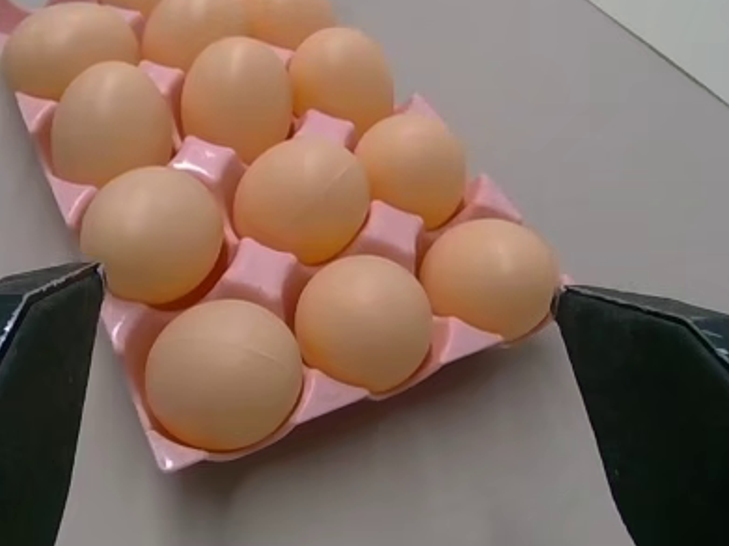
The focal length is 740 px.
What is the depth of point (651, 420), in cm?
8.0
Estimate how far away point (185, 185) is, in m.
0.22
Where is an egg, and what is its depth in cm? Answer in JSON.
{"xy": [222, 368], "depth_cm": 18.4}
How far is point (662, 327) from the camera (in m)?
0.08
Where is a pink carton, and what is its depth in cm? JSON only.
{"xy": [260, 274], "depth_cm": 21.5}
